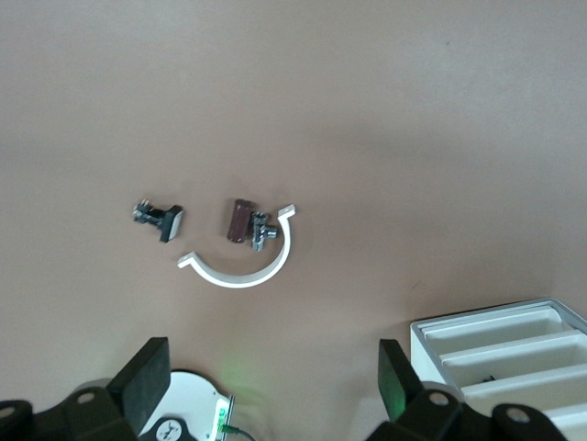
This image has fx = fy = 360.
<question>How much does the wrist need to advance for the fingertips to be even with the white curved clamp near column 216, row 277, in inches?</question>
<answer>15.6</answer>
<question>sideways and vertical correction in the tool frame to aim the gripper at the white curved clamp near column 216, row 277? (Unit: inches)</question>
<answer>4.6 to the left, 2.3 down</answer>
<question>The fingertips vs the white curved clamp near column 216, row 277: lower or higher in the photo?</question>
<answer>lower</answer>
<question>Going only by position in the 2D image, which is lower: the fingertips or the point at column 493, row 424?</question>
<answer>the point at column 493, row 424</answer>
